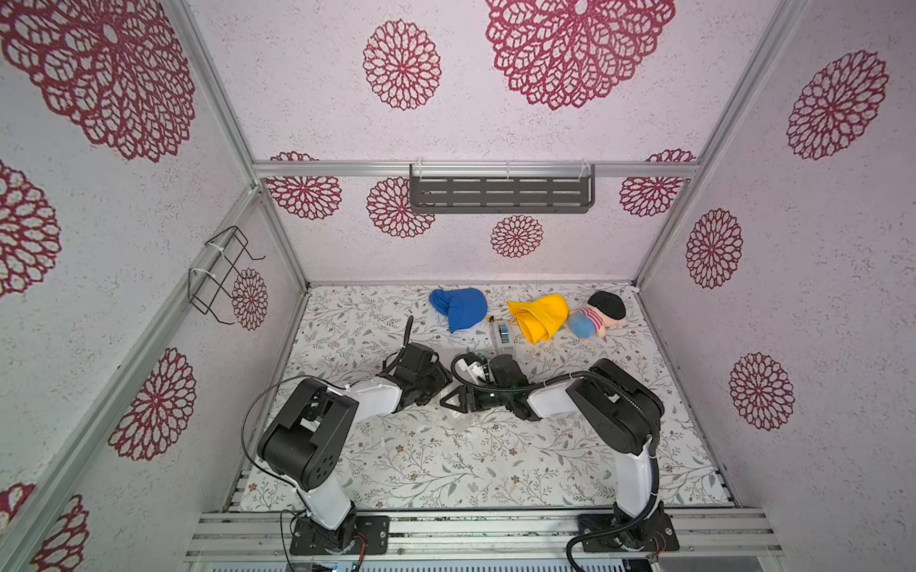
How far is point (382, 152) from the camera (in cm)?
93.0
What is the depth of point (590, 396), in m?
0.551
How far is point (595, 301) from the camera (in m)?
1.098
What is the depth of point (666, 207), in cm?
106.4
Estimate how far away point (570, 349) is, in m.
1.069
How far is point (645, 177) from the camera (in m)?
0.990
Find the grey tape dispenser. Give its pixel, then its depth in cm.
(504, 330), 104.5 cm
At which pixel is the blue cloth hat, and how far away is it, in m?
(463, 308), 1.126 m
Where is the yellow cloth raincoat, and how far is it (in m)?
(539, 318), 1.040 m
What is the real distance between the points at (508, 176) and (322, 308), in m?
0.711
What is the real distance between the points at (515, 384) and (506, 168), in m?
0.561
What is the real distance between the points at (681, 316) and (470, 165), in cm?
77.1
